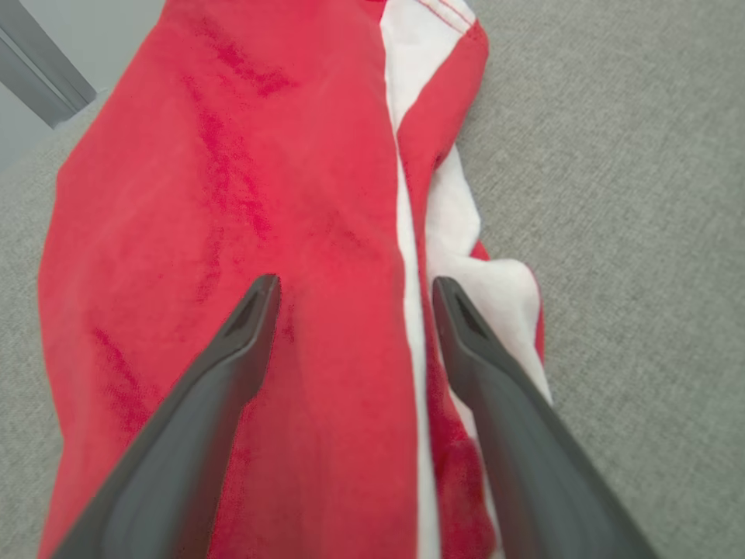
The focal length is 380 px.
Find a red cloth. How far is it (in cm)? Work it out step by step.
Position in the image: (220, 195)
Endpoints: (38, 279), (536, 279)
Apparent size = 536 - 38 = 498 px
Actual size ≈ 15.8 cm
Depth = focal length · actual size / apparent size = 380 · 15.8 / 498 = 12.1 cm
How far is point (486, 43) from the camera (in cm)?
16.5
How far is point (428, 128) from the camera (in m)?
0.130
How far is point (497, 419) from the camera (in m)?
0.067
